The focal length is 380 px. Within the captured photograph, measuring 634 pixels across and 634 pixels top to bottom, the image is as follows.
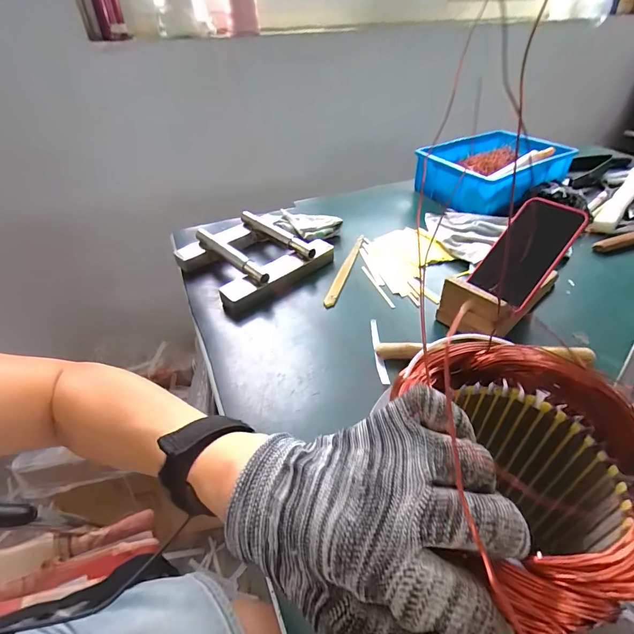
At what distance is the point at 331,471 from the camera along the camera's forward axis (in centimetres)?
16.4

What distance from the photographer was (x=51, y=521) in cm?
49.2

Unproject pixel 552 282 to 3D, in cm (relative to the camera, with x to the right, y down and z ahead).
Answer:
(35.3, -5.2, 56.4)

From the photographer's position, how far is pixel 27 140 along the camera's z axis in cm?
117.4

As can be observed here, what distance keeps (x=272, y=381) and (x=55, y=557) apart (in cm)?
38.6

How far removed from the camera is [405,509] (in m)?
0.138

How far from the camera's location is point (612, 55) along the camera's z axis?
4.557 feet

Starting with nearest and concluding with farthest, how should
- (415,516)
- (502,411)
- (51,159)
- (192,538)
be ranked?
(415,516) → (502,411) → (192,538) → (51,159)

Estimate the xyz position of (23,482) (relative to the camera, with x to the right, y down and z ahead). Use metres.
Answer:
(-0.523, 0.294, 0.670)

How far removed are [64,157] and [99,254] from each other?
333mm

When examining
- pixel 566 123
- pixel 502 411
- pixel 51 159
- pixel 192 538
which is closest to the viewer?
pixel 502 411

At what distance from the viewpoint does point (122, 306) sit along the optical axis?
133.6 centimetres

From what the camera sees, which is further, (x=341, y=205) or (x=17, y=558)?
(x=341, y=205)

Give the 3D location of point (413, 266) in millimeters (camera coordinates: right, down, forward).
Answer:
(152, -80, 593)

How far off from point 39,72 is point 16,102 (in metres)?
0.122

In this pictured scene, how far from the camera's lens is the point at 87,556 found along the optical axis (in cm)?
49.9

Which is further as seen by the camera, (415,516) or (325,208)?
(325,208)

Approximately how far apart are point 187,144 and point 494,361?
3.660 ft

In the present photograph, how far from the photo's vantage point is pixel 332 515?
14.5cm

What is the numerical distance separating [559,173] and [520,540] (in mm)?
880

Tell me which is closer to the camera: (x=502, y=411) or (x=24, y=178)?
(x=502, y=411)

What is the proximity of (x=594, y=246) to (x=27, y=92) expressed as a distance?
1.370m

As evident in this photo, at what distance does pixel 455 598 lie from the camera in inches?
4.85
